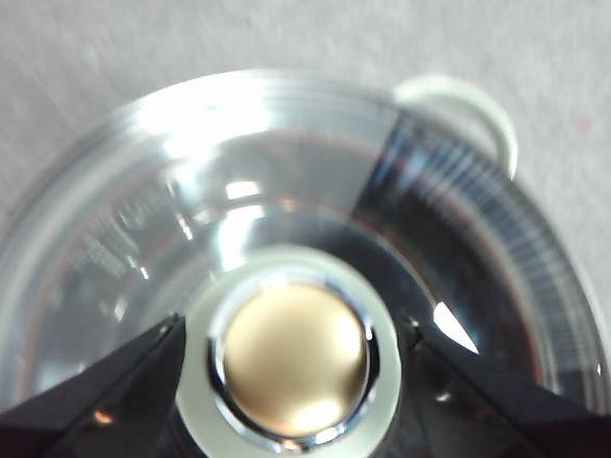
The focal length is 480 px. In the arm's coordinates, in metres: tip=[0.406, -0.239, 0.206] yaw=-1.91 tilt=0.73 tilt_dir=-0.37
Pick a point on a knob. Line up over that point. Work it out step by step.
Knob: pixel (292, 360)
Where the gripper would land: (290, 327)
Offset right in the picture ≈ 0.000 m
Offset up in the picture ≈ -0.009 m
Picture right, in the arm's axes = (cos(yaw), sin(yaw)) = (cos(-1.91), sin(-1.91)) = (-0.333, -0.943)
Picture up, in the arm's axes = (-sin(yaw), cos(yaw)) = (0.943, -0.333)
Move = offset right * picture right + offset up * picture up = 0.000 * (-0.333, -0.943) + (-0.009) * (0.943, -0.333) = (-0.008, 0.003) m
New position = tip + move = (0.406, -0.239) + (-0.008, 0.003) = (0.398, -0.236) m
Length of the move = sqrt((-0.008)^2 + 0.003^2) = 0.009 m
Lined up already (within 0.02 m)? 0.009 < 0.02, so yes
